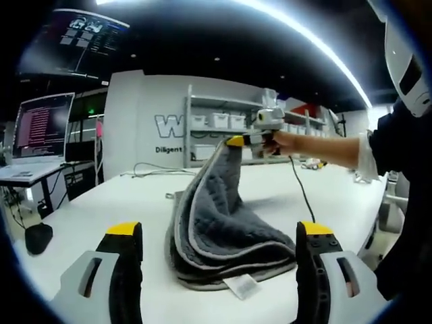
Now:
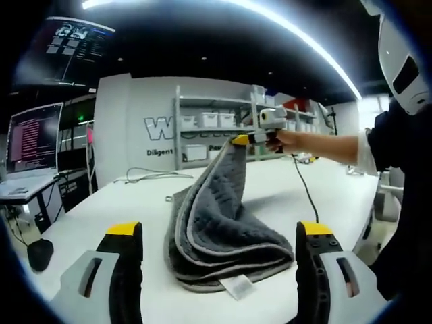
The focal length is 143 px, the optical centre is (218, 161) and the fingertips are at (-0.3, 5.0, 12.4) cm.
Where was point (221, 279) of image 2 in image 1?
[225, 279]
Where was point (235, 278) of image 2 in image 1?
[239, 277]
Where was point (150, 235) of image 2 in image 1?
[151, 233]
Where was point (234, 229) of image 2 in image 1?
[239, 229]
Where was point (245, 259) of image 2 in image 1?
[249, 257]
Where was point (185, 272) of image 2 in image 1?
[186, 271]
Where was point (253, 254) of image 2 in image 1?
[259, 253]
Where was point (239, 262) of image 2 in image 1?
[243, 260]
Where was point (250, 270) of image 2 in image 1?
[254, 269]
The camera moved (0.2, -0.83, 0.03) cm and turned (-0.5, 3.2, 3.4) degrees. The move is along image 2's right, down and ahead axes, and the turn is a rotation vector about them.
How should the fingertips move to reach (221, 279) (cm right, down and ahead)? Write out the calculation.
Same point in image 1: (225, 279)
Lens distortion: too large to triangulate
Estimated depth ~ 12.9 cm
Right of the camera ~ 0.3 cm
Down from the camera ~ 14.2 cm
Offset = (right, down, depth) - fingertips = (0.3, 14.2, 12.9) - (-0.3, 5.0, 12.4) = (0.6, 9.2, 0.5) cm
If I closed now, would that point be between the fingertips? no
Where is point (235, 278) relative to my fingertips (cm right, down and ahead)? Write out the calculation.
Same point in image 1: (239, 277)
Lens distortion: too large to triangulate
Estimated depth ~ 13.0 cm
Right of the camera ~ 2.1 cm
Down from the camera ~ 14.2 cm
Offset = (right, down, depth) - fingertips = (2.1, 14.2, 13.0) - (-0.3, 5.0, 12.4) = (2.4, 9.2, 0.6) cm
If I closed now, would that point be between the fingertips? no
